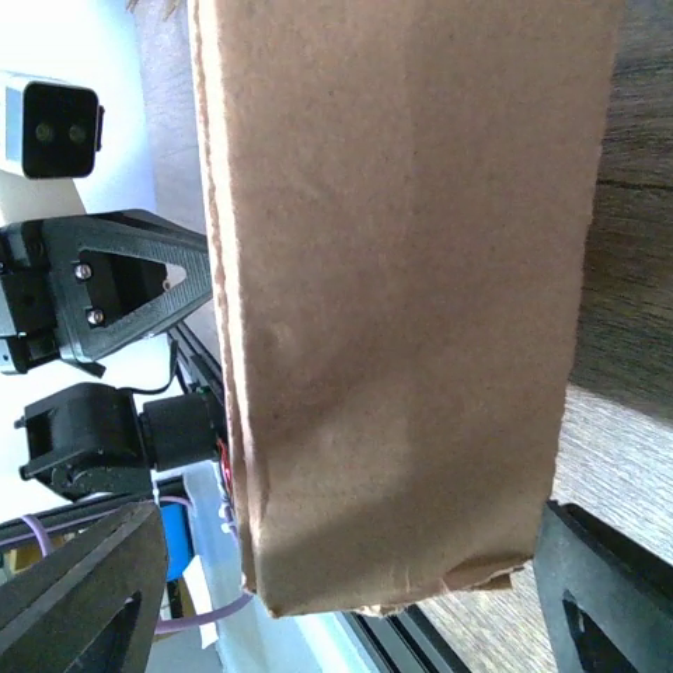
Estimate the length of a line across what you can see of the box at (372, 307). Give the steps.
Physical size ≈ 5.0 cm
Opposite edges: (218, 307), (576, 307)
Size in pixels = 576 − 218 = 358 px
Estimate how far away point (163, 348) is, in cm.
77.6
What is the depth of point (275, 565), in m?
0.09
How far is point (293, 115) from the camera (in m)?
0.06
